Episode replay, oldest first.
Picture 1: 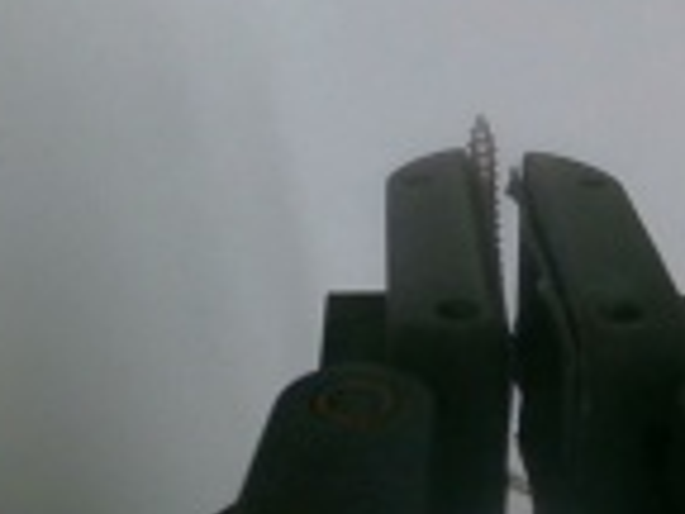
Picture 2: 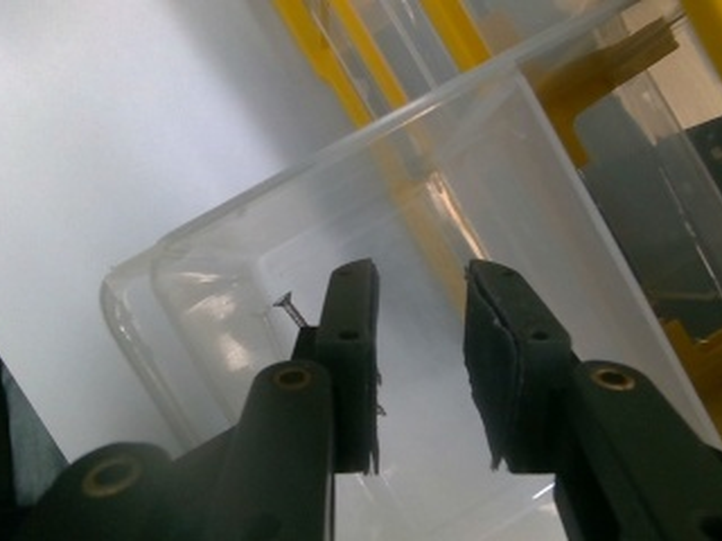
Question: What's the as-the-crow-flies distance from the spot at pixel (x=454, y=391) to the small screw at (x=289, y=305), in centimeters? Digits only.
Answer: 14.1

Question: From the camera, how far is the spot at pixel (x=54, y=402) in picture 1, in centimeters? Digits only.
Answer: 25.9

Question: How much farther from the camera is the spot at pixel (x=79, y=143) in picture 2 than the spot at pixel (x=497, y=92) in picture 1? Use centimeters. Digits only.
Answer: 10.4

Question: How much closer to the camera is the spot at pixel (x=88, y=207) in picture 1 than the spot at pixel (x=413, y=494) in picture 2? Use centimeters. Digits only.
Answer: 11.4

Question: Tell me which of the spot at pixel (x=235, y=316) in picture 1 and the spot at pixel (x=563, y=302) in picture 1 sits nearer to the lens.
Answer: spot at pixel (x=563, y=302) in picture 1

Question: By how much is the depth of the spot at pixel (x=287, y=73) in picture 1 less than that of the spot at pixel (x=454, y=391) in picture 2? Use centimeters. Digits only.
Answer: 11.9

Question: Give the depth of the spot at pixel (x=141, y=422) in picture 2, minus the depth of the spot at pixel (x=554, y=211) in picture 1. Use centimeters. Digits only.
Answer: 26.6

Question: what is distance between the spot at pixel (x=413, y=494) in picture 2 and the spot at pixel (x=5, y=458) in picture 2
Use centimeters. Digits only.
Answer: 35.0

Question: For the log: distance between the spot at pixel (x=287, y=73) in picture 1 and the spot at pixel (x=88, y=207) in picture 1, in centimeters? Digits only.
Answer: 5.9

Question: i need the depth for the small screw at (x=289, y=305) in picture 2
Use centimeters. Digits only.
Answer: 36.2

